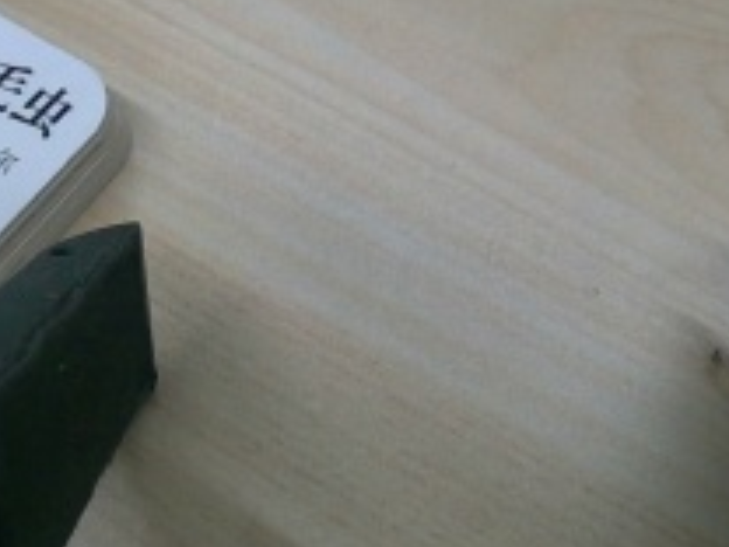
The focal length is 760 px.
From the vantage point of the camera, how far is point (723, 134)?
120 millimetres

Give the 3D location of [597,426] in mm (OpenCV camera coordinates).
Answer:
(31, 20, 101)

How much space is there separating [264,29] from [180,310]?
0.053m

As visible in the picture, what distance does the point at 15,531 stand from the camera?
2.51 inches

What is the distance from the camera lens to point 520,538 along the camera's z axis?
0.312 ft

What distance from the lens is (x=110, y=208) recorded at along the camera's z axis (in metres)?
0.117

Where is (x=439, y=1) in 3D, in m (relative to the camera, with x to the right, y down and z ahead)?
(0.014, -0.049, 0.133)

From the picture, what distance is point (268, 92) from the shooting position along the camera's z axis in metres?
0.125

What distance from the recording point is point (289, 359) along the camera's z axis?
0.347 feet

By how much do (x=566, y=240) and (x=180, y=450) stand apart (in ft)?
0.202

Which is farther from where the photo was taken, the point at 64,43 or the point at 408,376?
the point at 64,43

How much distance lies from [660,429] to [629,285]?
21 mm

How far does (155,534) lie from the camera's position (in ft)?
0.317

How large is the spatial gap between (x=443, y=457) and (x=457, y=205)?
0.038 metres

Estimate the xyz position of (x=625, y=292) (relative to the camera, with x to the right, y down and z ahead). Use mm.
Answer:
(38, 3, 109)

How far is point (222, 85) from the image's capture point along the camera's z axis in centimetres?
12.6

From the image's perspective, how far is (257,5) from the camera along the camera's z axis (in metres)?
0.133

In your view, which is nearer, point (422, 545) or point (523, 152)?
point (422, 545)

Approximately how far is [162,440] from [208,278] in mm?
23

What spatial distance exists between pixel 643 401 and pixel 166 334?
6.6 cm

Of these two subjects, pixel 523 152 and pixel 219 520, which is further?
pixel 523 152
